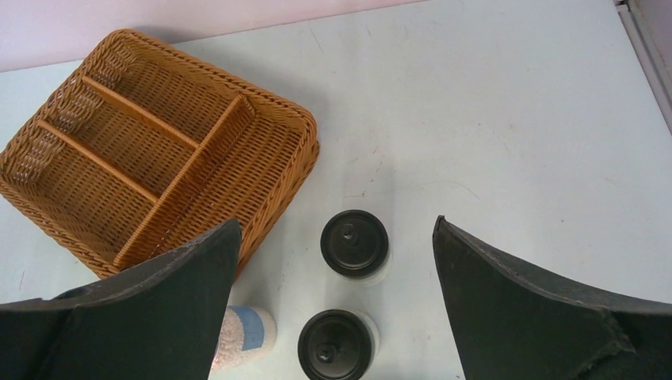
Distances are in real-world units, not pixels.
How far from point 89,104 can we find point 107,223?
0.206m

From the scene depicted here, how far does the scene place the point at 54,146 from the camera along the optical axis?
52.0 cm

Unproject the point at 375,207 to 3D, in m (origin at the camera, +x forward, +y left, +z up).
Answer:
(0.429, -0.045, -0.021)

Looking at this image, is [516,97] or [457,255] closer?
[457,255]

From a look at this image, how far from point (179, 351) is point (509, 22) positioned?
1.869 feet

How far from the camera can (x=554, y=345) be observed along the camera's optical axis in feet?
0.223

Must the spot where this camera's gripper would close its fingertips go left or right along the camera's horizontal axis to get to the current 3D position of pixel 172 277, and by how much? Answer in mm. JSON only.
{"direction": "left", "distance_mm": 41}

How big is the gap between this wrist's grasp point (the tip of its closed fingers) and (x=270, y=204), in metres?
0.248

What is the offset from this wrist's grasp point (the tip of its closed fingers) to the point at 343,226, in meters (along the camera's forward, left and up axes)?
(0.162, -0.006, -0.016)

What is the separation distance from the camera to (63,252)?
479 mm

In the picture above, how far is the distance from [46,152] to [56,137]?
2.8 cm

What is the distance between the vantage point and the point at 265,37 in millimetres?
556

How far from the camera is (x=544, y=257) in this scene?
1.238 ft

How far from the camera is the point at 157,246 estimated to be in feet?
1.435

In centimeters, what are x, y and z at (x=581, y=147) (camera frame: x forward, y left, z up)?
(41.2, -29.5, 5.2)

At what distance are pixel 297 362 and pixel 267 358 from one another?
36 mm

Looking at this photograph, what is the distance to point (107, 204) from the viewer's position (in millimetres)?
482

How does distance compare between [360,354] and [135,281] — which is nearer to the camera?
[135,281]

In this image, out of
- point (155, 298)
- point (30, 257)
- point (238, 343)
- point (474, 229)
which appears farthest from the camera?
point (30, 257)

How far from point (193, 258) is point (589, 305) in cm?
9.7

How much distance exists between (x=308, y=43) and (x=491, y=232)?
0.386 meters

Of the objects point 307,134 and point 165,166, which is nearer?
point 307,134

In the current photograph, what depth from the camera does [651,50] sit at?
45.5 cm

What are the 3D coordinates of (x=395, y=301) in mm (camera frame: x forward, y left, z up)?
(387, -65, -126)

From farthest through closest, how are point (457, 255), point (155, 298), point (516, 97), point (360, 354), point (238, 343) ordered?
1. point (516, 97)
2. point (238, 343)
3. point (360, 354)
4. point (457, 255)
5. point (155, 298)

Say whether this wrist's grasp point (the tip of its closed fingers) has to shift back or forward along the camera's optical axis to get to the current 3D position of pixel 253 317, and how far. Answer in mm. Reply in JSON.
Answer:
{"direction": "forward", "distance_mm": 199}

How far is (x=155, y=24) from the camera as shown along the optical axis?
1.837 ft
